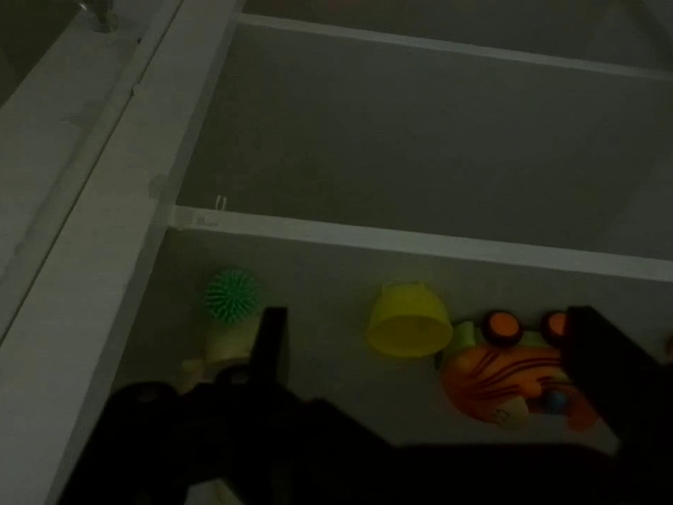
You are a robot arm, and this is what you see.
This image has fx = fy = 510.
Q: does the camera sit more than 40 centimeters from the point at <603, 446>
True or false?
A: true
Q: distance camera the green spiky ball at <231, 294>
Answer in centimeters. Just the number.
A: 34.8
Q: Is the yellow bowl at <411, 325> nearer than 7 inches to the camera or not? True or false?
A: false
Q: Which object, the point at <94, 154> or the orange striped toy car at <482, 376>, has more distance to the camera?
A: orange striped toy car at <482, 376>
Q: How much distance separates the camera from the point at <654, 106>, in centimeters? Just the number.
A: 57.8
